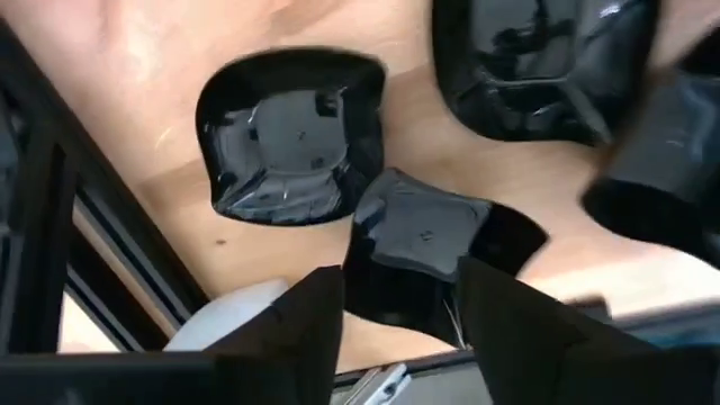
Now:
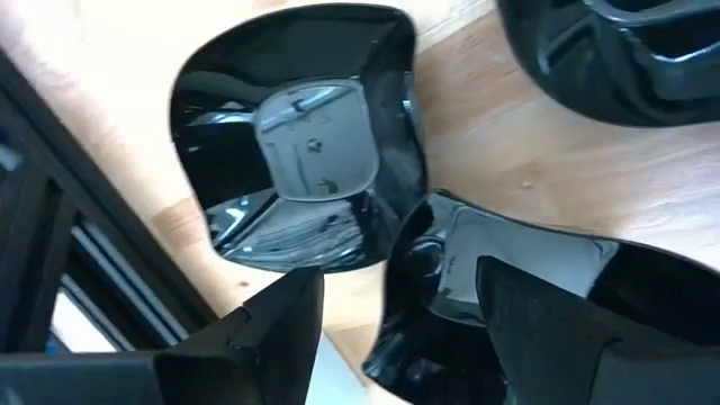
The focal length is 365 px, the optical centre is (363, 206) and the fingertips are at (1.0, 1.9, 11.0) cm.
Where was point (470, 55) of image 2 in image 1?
[412, 88]
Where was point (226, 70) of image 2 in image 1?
[242, 83]
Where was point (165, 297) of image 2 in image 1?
[158, 261]
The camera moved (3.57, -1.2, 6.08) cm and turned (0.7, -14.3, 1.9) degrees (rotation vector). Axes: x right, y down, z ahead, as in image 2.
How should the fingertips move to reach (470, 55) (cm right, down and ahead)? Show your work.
Same point in image 1: (412, 88)
Lens distortion: small
With the camera's turn undone = (412, 88) rotated by (-0.7, 14.3, -1.9) degrees = (505, 82)
Shift in x = 505 - 470 = 35 px
Pixels from centre = 505 - 363 = 142 px
Depth = (focal length × move right - pixels from centre × move ahead) / shift = (365 × 3.57 - 142 × 6.08) / 35 = (1303.05 - 863.36) / 35 = 439.69 / 35 = 12.6 cm
Right of the camera = (x - centre x) × depth / focal length = (470 - 363) × 12.6 / 365 = 3.7 cm
Down from the camera = (y - centre y) × depth / focal length = (55 - 206) × 12.6 / 365 = -5.2 cm
Offset = (right, down, depth) - fingertips = (3.7, -5.2, 12.6) - (1.0, 1.9, 11.0) = (2.7, -7.1, 1.6) cm
Between the fingers? no
